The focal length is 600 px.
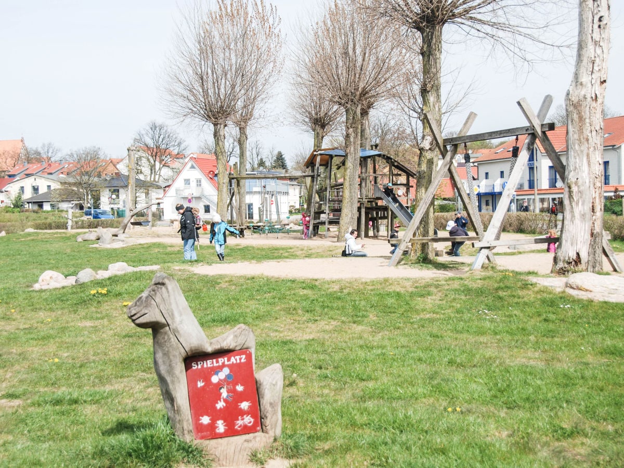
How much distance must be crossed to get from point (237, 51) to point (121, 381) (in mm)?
24901

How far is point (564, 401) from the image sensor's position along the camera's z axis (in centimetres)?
475

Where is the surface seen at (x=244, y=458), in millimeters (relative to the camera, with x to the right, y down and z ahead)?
(-425, 1404, 3773)

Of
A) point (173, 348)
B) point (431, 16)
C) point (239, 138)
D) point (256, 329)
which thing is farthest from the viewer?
point (239, 138)

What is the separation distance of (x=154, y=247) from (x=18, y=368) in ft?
54.7

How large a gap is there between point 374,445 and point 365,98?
20.1 meters

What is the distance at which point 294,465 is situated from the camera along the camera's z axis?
3670 millimetres

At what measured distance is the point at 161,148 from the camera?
78375 millimetres

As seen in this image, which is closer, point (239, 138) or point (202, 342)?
point (202, 342)

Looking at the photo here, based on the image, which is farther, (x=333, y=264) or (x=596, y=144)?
(x=333, y=264)

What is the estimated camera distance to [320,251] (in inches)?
799

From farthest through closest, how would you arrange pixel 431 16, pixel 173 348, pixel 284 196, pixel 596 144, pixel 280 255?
pixel 284 196 > pixel 280 255 > pixel 431 16 > pixel 596 144 > pixel 173 348

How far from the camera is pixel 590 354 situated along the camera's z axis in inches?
247

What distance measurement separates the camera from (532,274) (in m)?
11.0

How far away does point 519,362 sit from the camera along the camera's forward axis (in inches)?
241

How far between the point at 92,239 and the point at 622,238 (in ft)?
75.2

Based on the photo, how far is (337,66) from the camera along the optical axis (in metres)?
22.5

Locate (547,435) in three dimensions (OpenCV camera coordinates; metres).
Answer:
(1.59, 1.36, 4.05)

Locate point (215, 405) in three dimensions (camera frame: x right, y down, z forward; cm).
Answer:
(-61, 108, 379)

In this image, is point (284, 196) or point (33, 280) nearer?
point (33, 280)

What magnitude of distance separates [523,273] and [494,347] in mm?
4612

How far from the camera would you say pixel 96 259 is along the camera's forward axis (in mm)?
19172

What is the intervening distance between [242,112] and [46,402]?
26392 millimetres
